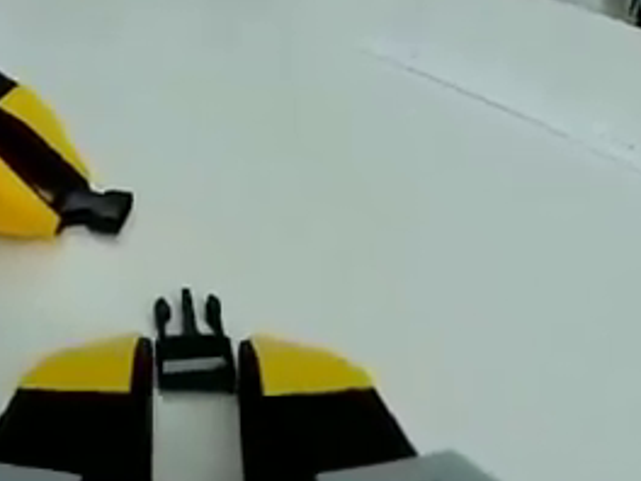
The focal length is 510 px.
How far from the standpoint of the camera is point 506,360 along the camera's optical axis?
5.91 inches

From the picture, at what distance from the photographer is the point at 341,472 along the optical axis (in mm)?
70

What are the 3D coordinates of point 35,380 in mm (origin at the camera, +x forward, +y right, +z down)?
(85, -52, 30)

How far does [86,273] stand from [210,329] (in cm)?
4.6

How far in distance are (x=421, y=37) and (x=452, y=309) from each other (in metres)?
0.32

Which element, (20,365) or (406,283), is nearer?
(20,365)

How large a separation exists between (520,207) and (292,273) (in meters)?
0.11

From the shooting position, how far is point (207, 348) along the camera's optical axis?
0.13 metres

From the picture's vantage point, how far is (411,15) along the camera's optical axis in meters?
0.48

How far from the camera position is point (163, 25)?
1.206 feet

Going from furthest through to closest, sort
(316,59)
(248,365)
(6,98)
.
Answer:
(316,59) → (6,98) → (248,365)

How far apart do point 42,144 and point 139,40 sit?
0.671 ft

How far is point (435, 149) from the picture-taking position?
0.25 meters

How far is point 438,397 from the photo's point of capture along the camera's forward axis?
0.14 metres

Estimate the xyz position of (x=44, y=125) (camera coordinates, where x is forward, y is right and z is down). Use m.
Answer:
(0.173, -0.106, -0.042)

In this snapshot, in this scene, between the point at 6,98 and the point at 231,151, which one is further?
the point at 231,151

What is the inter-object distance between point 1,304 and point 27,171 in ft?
0.20

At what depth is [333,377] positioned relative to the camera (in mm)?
102

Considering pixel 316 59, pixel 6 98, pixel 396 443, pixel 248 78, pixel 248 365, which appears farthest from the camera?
pixel 316 59

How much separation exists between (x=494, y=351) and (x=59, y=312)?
0.13 m

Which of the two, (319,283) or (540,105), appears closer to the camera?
(319,283)

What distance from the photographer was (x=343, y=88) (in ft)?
0.98

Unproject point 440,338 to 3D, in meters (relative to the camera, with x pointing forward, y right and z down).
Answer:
(0.155, 0.038, 0.031)
